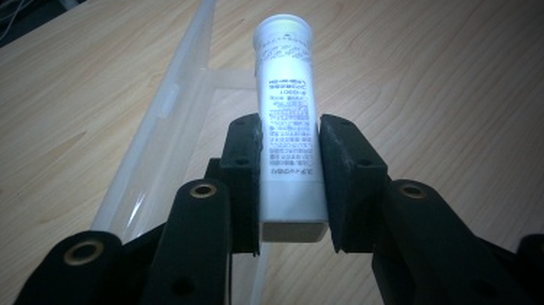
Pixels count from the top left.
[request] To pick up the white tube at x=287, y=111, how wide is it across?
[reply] ~18 mm.
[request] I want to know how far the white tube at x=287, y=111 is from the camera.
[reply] ~106 mm.
